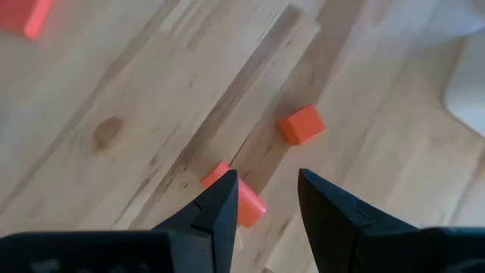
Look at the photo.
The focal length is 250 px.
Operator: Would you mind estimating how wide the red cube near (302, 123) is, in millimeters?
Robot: 31 mm
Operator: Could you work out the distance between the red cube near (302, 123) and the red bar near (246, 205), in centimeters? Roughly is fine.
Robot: 9 cm
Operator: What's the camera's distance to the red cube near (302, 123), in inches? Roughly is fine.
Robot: 9 in
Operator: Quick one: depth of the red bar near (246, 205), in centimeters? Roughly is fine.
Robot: 23 cm
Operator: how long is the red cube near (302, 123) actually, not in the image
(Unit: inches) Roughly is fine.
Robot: 2 in
